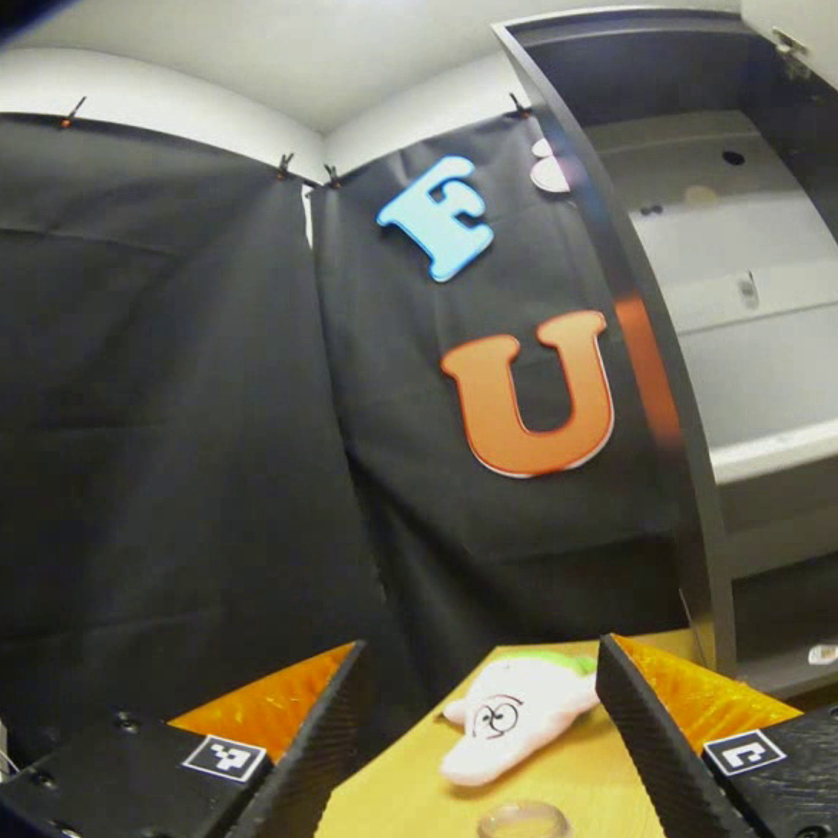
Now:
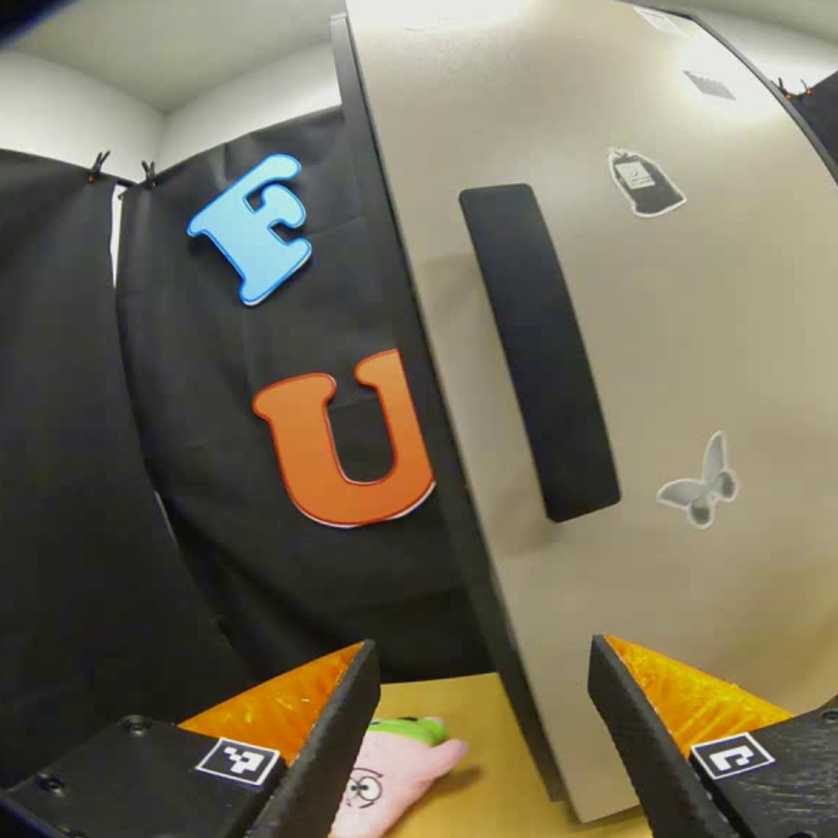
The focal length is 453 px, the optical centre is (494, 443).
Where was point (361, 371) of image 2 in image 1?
[543, 332]
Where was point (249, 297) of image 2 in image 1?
[439, 274]
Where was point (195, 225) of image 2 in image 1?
[384, 216]
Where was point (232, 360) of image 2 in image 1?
[423, 327]
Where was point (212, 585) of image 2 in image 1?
[378, 532]
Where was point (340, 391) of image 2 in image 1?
[522, 351]
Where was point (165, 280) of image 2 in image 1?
[359, 262]
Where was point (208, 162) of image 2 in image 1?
[387, 165]
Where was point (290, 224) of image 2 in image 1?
[471, 213]
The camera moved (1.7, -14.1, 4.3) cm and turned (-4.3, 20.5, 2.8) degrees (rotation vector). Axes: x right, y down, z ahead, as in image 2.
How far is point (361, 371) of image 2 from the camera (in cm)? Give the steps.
Same point in image 1: (543, 332)
Lens distortion: too large to triangulate
Depth ≈ 69.0 cm
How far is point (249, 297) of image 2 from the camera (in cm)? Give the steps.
Same point in image 1: (439, 274)
Lens distortion: too large to triangulate
Depth ≈ 68.7 cm
